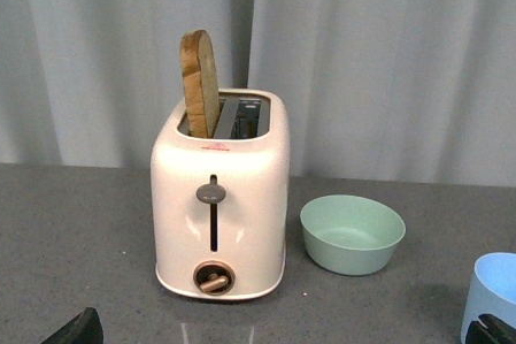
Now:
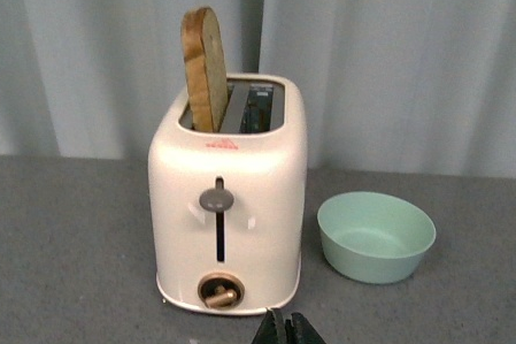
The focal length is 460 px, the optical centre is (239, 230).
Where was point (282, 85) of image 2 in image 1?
[268, 99]
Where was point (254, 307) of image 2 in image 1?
[244, 293]
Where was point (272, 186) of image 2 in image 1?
[259, 183]
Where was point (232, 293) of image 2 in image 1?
[224, 279]
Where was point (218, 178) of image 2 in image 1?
[212, 176]
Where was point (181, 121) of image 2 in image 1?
[179, 128]
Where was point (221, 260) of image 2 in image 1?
[214, 249]
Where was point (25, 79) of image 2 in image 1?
[32, 93]
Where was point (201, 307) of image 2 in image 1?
[196, 293]
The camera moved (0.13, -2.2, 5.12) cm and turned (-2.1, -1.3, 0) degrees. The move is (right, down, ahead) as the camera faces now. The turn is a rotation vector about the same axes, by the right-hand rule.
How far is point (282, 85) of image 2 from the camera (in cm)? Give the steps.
In image 1: (268, 99)
Lens distortion: small
Without the rotation = (268, 99) rotated by (2.1, 1.3, 0) degrees = (279, 80)
Shift in y = 80 − 85 = -5 px, too small to triangulate
Estimated depth ≈ 47.6 cm
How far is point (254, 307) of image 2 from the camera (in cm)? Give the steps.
In image 1: (244, 293)
Lens distortion: small
Without the rotation = (244, 293) rotated by (2.1, 1.3, 0) degrees = (254, 276)
Shift in y = 276 − 307 = -31 px
Pixels from centre = 276 − 230 = 46 px
Depth = (focal length × move down − pixels from centre × move ahead) / shift = (460 × (-2.2) − 46 × 5.12) / (-31) = (-1012 − 235.52) / (-31) = -1247.52 / (-31) = 40.2 cm
